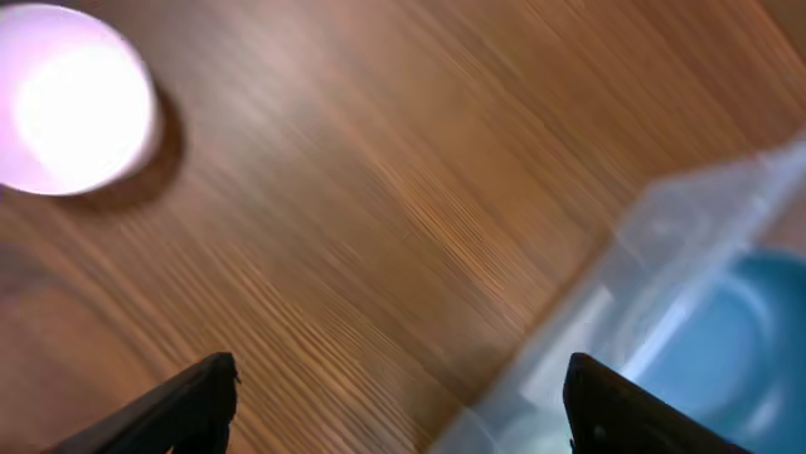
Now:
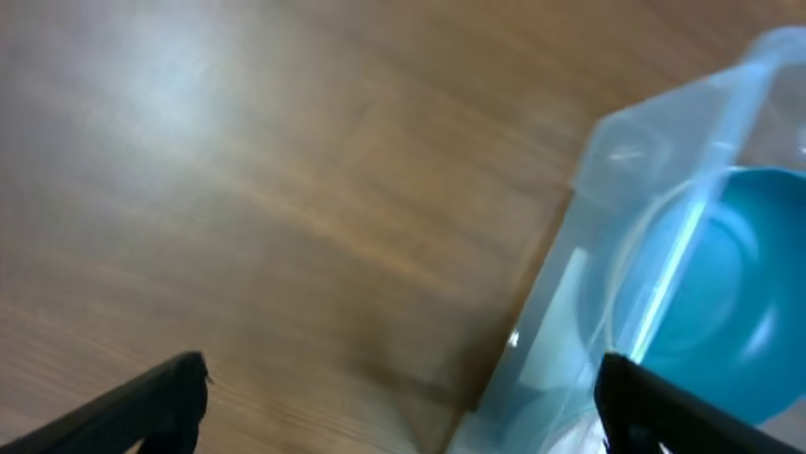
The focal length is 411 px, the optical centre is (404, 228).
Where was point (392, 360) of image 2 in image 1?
[415, 326]
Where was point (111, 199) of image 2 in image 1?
[240, 108]
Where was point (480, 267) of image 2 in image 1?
[516, 272]
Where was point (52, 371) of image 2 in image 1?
[139, 229]
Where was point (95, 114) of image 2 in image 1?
[255, 40]
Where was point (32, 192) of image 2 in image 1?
[186, 82]
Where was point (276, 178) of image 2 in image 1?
[373, 136]
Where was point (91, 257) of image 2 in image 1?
[207, 148]
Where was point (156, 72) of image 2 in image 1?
[312, 24]
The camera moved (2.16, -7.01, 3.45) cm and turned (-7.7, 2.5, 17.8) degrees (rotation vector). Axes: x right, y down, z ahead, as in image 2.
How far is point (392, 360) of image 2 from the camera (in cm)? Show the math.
In image 1: (415, 326)
Lens distortion: small
Without the rotation = (415, 326) rotated by (7.7, -2.5, -17.8) degrees = (418, 265)
Disparity in y = 265 - 360 = -95 px
Pixels from centre = 265 - 228 = 37 px
Depth = (focal length * move down - pixels from centre * move ahead) / disparity = (411 * (-7.01) - 37 * 3.45) / (-95) = (-2881.11 - 127.65) / (-95) = -3008.76 / (-95) = 31.7 cm
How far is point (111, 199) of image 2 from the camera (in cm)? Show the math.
In image 1: (240, 108)
Lens distortion: small
Without the rotation = (240, 108) rotated by (7.7, -2.5, -17.8) degrees = (172, 107)
Disparity in y = 107 - 199 = -92 px
Pixels from centre = 107 - 228 = -121 px
Depth = (focal length * move down - pixels from centre * move ahead) / disparity = (411 * (-7.01) - (-121) * 3.45) / (-92) = (-2881.11 - (-417.45)) / (-92) = -2463.66 / (-92) = 26.8 cm
